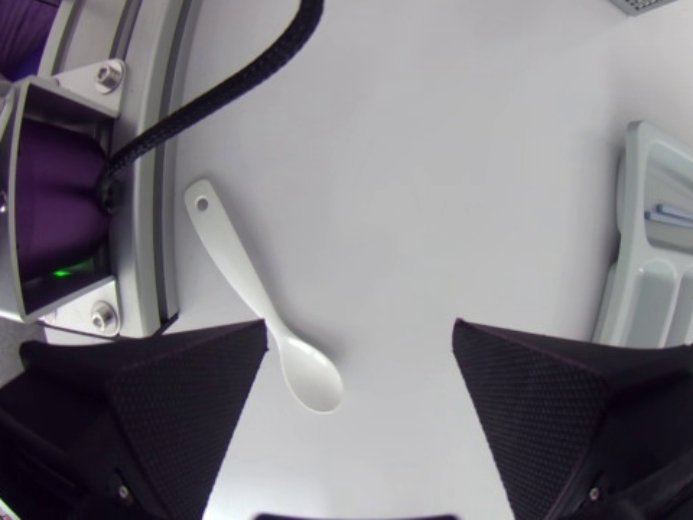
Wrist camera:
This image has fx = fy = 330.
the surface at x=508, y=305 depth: 6.9 inches
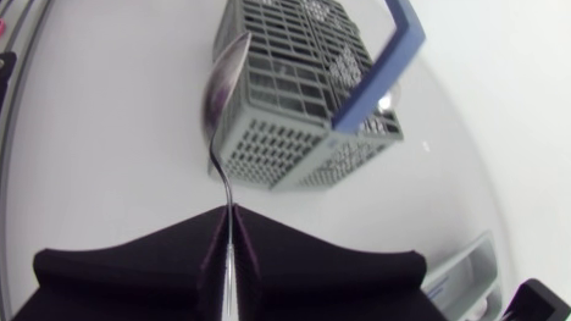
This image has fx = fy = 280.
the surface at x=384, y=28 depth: 27.4 inches
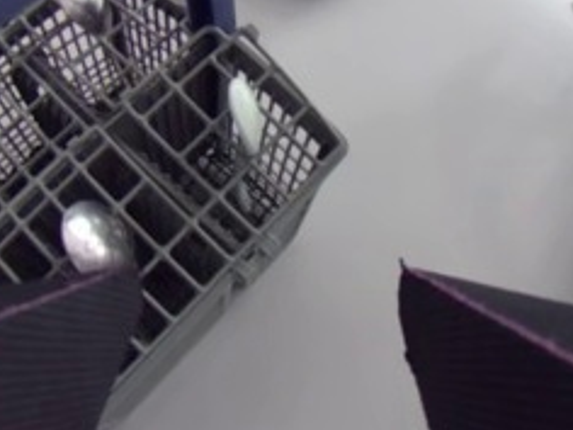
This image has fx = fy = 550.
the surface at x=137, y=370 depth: 7.1 inches
